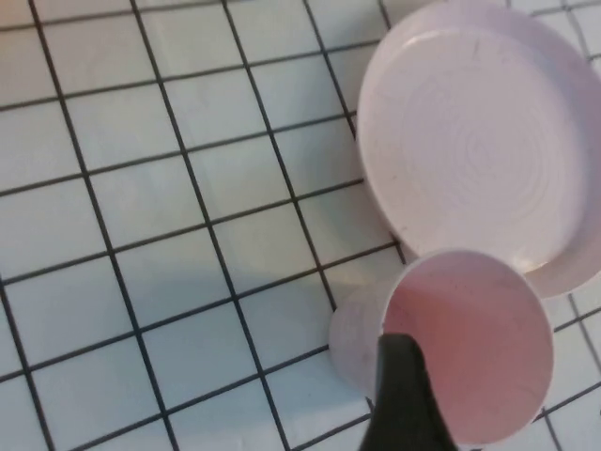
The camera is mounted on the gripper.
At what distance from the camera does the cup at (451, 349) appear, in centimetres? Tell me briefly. The depth is 27.4 cm.
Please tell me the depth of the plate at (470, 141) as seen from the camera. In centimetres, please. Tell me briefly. It's roughly 34.1 cm from the lens.
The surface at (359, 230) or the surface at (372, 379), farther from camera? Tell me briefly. It would be the surface at (359, 230).
